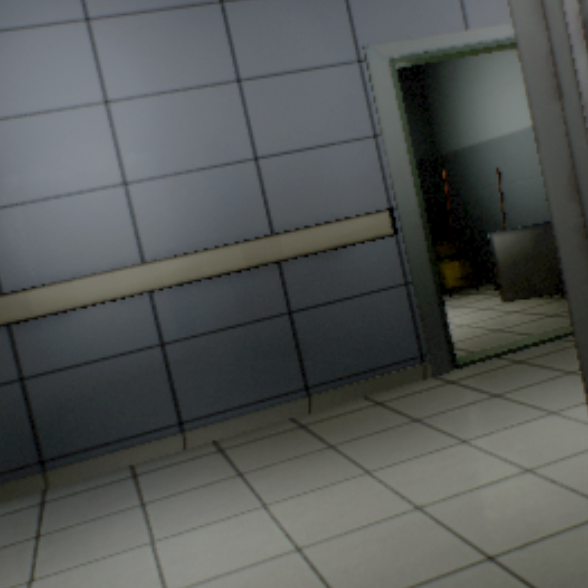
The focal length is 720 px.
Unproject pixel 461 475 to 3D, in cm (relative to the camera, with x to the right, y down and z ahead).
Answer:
(70, 76, 307)

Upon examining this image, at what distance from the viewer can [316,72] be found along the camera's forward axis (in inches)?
177

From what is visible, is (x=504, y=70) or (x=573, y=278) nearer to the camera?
(x=573, y=278)

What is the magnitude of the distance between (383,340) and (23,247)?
7.52ft

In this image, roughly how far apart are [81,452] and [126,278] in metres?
1.04

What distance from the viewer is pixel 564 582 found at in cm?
214

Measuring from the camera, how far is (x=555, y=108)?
1.39 metres

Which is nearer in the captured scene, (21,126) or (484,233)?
(21,126)

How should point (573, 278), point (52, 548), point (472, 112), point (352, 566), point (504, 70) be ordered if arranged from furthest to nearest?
1. point (472, 112)
2. point (504, 70)
3. point (52, 548)
4. point (352, 566)
5. point (573, 278)

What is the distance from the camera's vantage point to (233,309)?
173 inches

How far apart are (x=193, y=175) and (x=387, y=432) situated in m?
1.87

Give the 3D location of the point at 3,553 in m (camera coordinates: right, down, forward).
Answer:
(-1.33, 1.17, 3.25)

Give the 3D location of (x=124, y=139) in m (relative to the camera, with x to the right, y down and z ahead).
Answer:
(-1.01, -0.92, 4.15)

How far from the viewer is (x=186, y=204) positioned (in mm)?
4273

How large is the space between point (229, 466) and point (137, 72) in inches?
91.4

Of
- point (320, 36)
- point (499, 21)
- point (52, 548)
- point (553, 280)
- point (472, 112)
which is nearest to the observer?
point (52, 548)

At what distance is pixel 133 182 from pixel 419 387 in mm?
2179

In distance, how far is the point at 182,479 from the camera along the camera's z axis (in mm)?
3761

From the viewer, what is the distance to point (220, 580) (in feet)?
8.47

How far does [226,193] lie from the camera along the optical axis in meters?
4.34

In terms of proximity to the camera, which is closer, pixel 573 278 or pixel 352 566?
pixel 573 278

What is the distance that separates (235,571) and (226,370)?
1852mm

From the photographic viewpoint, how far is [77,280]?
13.3 feet
